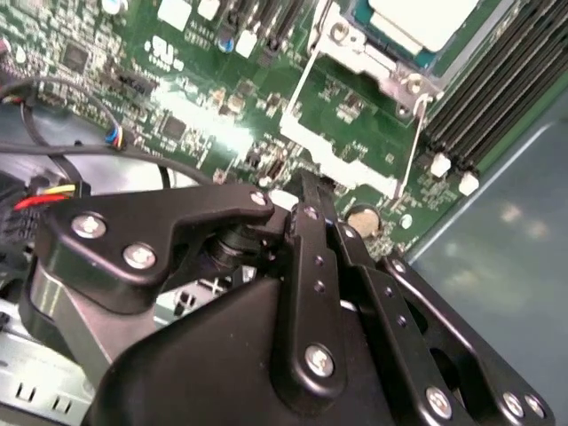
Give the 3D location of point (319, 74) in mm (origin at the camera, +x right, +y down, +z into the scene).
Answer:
(19, -69, 178)

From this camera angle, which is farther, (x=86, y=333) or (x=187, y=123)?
(x=187, y=123)

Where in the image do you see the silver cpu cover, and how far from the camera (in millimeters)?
(365, 58), 166 millimeters

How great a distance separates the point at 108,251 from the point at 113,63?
0.151 metres

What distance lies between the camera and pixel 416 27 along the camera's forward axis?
0.521 feet

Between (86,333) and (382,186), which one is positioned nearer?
(86,333)

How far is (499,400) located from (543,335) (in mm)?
201

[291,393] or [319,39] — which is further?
[319,39]

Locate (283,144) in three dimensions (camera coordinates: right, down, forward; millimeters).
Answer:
(0, -37, 196)

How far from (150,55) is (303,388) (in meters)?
0.175

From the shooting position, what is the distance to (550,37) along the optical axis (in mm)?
165

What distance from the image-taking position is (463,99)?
178 millimetres

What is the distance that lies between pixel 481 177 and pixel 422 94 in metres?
0.063

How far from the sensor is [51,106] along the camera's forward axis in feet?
0.668

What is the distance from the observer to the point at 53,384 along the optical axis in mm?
176

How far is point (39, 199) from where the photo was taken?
16.1cm

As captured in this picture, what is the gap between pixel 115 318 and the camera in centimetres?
6.6

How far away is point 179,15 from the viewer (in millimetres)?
167
